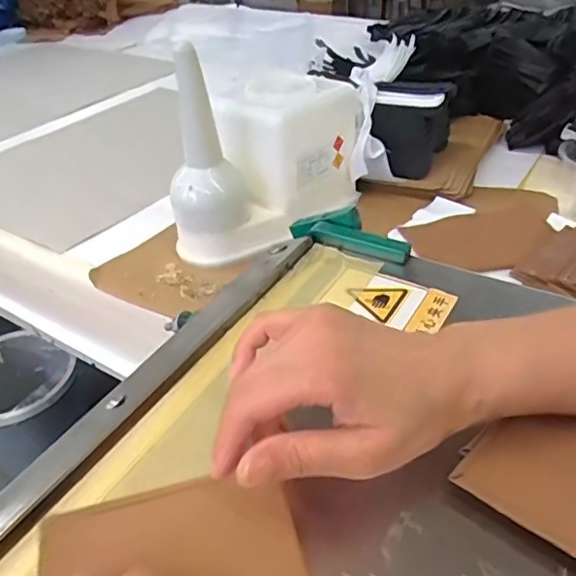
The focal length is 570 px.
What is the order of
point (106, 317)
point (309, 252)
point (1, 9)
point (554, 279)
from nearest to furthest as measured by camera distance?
point (309, 252) < point (554, 279) < point (106, 317) < point (1, 9)

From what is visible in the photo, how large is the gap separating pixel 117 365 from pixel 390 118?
475 millimetres

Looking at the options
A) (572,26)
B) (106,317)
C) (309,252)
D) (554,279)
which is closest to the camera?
(309,252)

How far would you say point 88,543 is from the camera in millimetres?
259

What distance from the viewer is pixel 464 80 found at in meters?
0.873

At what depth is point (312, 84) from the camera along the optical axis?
70.5 centimetres

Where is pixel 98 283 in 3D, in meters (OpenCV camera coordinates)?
(-0.212, -0.005, 0.642)

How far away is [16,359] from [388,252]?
4.003ft

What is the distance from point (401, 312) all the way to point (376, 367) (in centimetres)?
14.8

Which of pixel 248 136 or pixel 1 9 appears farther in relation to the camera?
pixel 1 9

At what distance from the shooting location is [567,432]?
0.957ft

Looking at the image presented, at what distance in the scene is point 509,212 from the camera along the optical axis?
2.418 ft

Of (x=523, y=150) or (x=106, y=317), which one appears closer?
(x=106, y=317)

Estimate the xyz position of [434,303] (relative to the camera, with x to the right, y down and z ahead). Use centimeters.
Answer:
(10.2, 1.0, 39.8)

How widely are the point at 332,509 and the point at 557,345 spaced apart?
134 mm

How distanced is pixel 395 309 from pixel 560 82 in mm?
587

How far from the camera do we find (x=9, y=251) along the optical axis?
74.9 cm

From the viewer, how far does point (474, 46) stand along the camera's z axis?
2.930ft

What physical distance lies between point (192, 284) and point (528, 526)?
449 millimetres

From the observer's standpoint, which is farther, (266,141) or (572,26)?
(572,26)

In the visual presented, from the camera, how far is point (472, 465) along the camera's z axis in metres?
0.278

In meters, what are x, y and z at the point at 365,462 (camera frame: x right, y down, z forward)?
(0.032, 0.073, 0.242)

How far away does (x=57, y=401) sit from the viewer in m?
1.184
